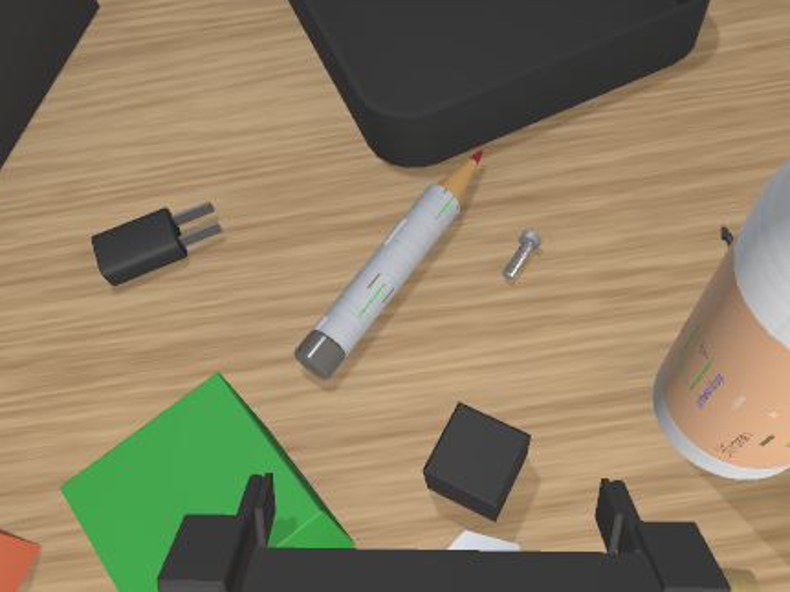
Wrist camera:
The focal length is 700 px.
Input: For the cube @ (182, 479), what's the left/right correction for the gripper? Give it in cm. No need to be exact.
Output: 8 left
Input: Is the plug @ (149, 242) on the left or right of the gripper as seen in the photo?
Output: left
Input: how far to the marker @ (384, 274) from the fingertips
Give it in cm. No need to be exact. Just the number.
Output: 12
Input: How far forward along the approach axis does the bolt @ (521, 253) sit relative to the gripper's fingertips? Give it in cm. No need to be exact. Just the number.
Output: 13
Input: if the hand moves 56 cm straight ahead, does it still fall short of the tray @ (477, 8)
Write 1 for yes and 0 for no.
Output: 0
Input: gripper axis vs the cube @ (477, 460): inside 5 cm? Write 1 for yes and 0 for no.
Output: 1
